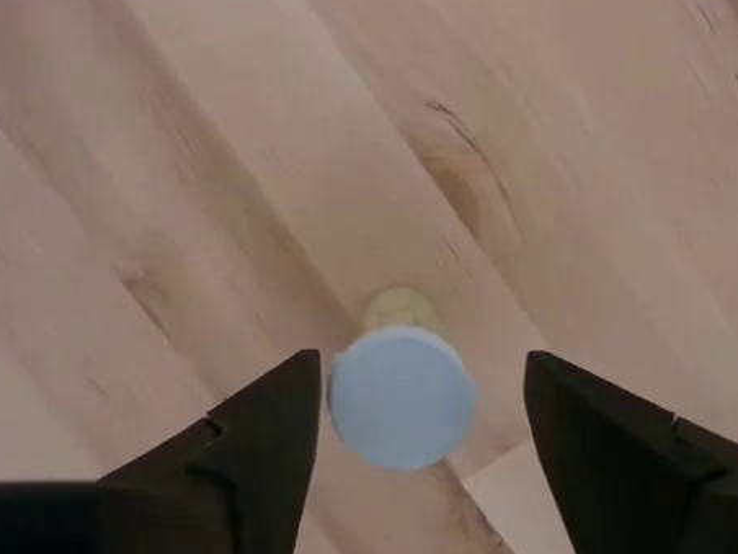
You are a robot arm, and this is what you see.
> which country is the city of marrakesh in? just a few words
it's in morocco
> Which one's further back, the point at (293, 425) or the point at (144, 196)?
Probably the point at (144, 196).
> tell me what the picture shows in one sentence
two dark gripper fingers sit on either side of an object with a round, pale bluish-white top, over a light wooden surface.
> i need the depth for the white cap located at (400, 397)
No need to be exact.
About 9 cm.
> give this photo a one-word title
gripper
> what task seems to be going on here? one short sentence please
a gripper seems to be lining up to grab an object with a round, pale top.
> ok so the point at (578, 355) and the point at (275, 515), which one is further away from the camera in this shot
The more distant is the point at (578, 355).
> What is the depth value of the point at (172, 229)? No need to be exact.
Roughly 15 cm from the viewpoint.
